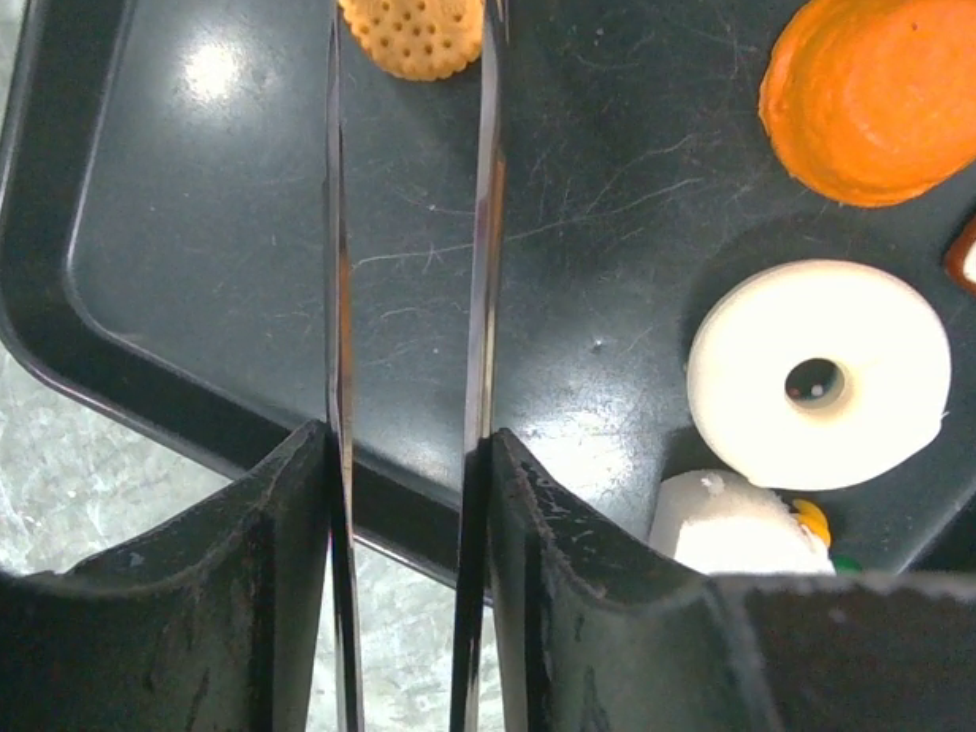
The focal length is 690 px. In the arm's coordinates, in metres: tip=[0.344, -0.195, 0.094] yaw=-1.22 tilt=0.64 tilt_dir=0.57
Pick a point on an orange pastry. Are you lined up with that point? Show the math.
Orange pastry: at (899, 57)
Where the gripper would land if lowered vertically: (466, 342)
Gap right in the image ≈ 0.109 m
Gap up in the image ≈ 0.085 m
Image right, in the arm's axes = (cos(yaw), sin(yaw)) = (cos(-1.22), sin(-1.22)) = (0.344, -0.939)
Image up, in the arm's axes = (-sin(yaw), cos(yaw)) = (0.939, 0.344)
Move = gap right · image right + gap up · image up = 0.109 · (0.344, -0.939) + 0.085 · (0.939, 0.344) = (0.117, -0.073) m
Goal = tip + move = (0.344, -0.195) + (0.117, -0.073) = (0.461, -0.268) m
Distance to move = √(0.117² + (-0.073)²) = 0.138 m
Lined up (within 0.02 m)? 0.138 ≥ 0.02, so no
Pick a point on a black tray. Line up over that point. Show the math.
Black tray: at (151, 244)
Where the gripper would land if lowered vertically: (466, 342)
Gap right in the image ≈ -0.112 m
Gap up in the image ≈ 0.030 m
Image right, in the arm's axes = (cos(yaw), sin(yaw)) = (cos(-1.22), sin(-1.22)) = (0.344, -0.939)
Image up, in the arm's axes = (-sin(yaw), cos(yaw)) = (0.939, 0.344)
Move = gap right · image right + gap up · image up = -0.112 · (0.344, -0.939) + 0.030 · (0.939, 0.344) = (-0.010, 0.115) m
Goal = tip + move = (0.344, -0.195) + (-0.010, 0.115) = (0.334, -0.080) m
Distance to move = √((-0.010)² + 0.115²) = 0.115 m
Lined up already (within 0.02 m)? 0.115 ≥ 0.02, so no
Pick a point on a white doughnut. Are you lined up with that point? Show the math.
White doughnut: at (815, 311)
Where the gripper would land if lowered vertically: (466, 342)
Gap right in the image ≈ 0.099 m
Gap up in the image ≈ 0.021 m
Image right, in the arm's axes = (cos(yaw), sin(yaw)) = (cos(-1.22), sin(-1.22)) = (0.344, -0.939)
Image up, in the arm's axes = (-sin(yaw), cos(yaw)) = (0.939, 0.344)
Move = gap right · image right + gap up · image up = 0.099 · (0.344, -0.939) + 0.021 · (0.939, 0.344) = (0.054, -0.086) m
Goal = tip + move = (0.344, -0.195) + (0.054, -0.086) = (0.398, -0.281) m
Distance to move = √(0.054² + (-0.086)²) = 0.102 m
Lined up (within 0.02 m)? 0.102 ≥ 0.02, so no
